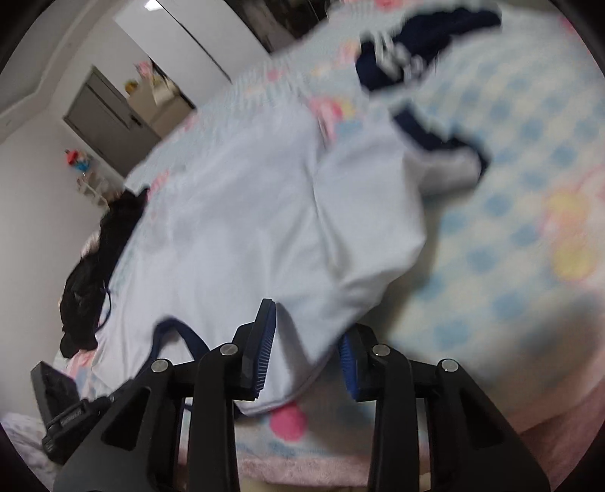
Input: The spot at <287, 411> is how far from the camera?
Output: 106 millimeters
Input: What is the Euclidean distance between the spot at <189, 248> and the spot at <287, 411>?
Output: 191 millimeters
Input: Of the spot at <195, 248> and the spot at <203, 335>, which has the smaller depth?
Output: the spot at <203, 335>
